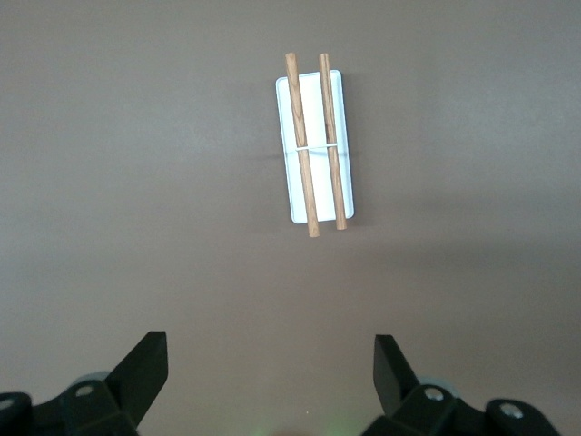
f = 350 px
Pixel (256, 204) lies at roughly 0.617 m from the camera.
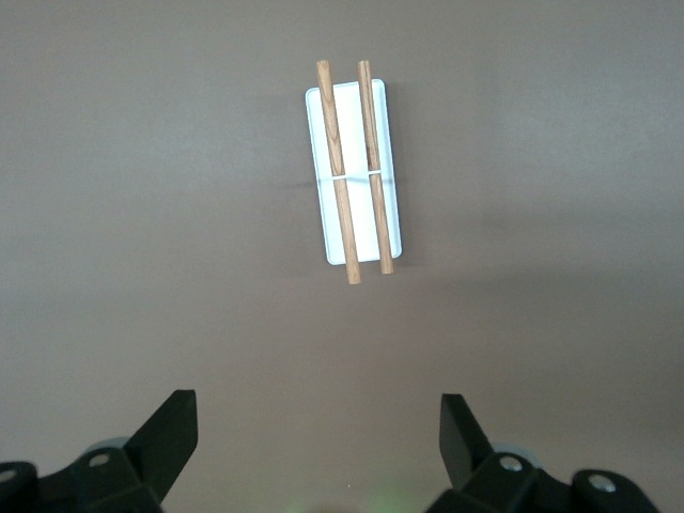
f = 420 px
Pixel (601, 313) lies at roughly 0.602 m from the camera.
